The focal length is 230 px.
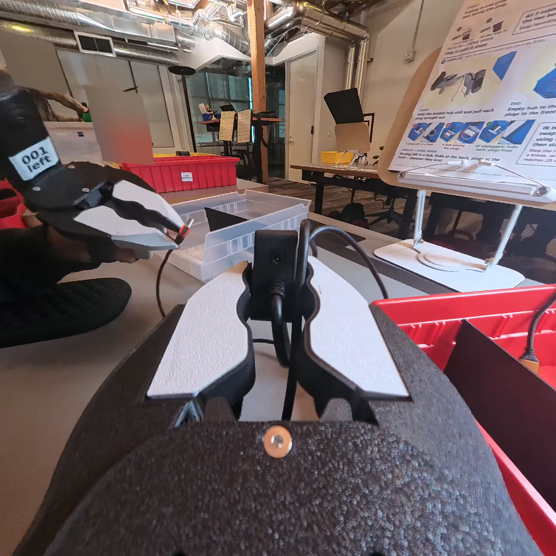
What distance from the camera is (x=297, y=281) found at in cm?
11.0

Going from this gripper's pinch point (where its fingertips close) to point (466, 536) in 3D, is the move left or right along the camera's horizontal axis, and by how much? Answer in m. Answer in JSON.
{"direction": "right", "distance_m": 0.031}

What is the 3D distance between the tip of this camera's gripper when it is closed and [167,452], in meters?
0.108

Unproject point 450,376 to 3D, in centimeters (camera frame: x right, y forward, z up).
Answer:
(16.7, 22.6, -9.5)

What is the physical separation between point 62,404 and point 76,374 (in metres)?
0.037

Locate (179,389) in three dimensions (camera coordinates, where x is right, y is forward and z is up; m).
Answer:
(-0.027, 0.064, -0.030)

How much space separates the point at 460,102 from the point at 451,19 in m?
4.855

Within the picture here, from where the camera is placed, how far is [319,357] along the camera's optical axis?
0.072m

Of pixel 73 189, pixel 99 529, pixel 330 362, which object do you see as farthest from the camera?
pixel 73 189

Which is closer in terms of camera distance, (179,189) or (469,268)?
(469,268)

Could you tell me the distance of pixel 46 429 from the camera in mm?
205

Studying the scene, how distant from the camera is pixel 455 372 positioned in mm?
221

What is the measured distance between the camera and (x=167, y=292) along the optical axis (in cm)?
38.9

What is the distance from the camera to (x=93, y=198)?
23.6 cm

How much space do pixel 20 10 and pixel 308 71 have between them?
484.3 cm

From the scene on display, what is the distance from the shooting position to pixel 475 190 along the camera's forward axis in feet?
1.157

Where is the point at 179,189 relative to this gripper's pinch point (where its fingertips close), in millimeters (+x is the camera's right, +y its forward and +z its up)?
(-366, 728, 323)

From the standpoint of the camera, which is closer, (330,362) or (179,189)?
(330,362)

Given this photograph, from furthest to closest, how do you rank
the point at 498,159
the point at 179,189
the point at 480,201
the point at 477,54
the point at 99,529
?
1. the point at 480,201
2. the point at 179,189
3. the point at 477,54
4. the point at 498,159
5. the point at 99,529

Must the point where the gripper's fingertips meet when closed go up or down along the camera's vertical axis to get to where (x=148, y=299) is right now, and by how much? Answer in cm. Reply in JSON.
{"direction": "down", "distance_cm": 4.2}

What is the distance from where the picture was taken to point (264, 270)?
11.1 cm

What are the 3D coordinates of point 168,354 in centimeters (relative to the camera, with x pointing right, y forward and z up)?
(-3.4, 7.3, -2.4)

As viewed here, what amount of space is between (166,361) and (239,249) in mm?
348

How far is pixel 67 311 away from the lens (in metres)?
0.317

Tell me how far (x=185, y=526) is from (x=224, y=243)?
35.6 centimetres

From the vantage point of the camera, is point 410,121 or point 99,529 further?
point 410,121

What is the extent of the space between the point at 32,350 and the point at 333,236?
0.586 metres
